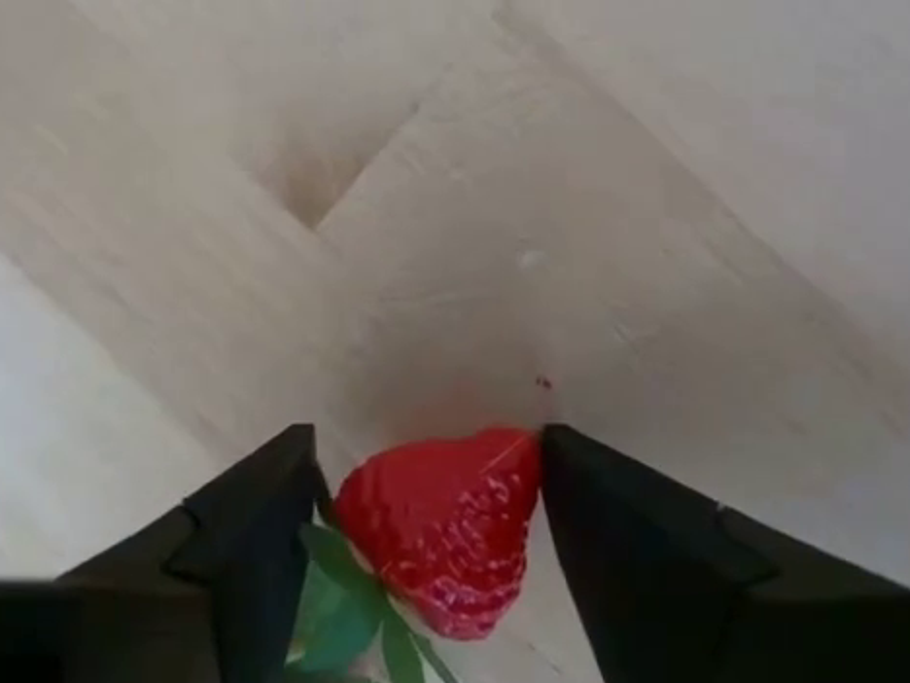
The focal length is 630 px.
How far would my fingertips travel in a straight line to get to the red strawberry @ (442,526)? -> 0.020 m
